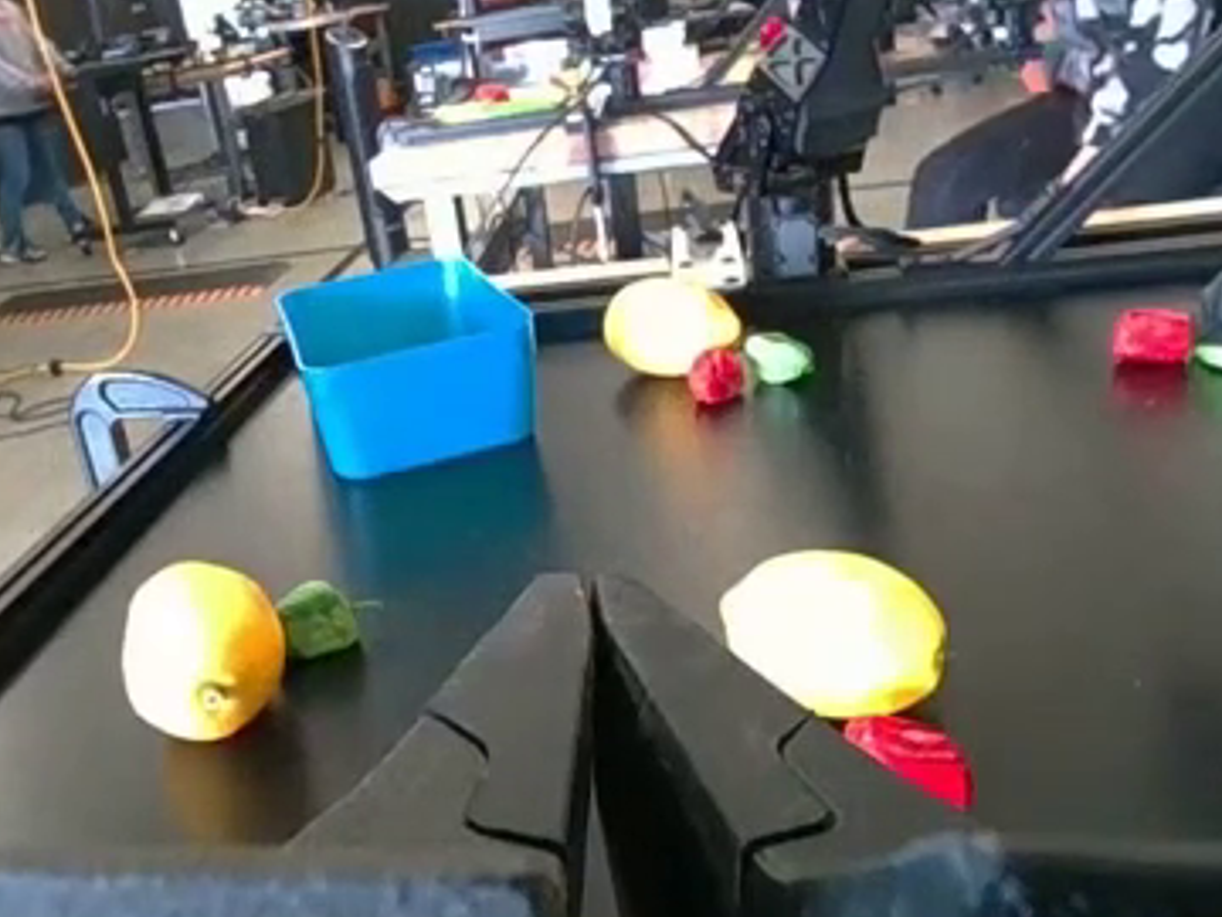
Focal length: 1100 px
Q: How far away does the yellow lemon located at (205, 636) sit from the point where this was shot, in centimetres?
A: Estimated at 36.3 centimetres.
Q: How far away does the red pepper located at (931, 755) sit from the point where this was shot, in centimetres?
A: Estimated at 29.0 centimetres.
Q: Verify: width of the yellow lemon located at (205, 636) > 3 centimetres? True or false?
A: True.
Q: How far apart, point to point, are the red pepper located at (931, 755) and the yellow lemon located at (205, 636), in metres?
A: 0.224 metres or so.
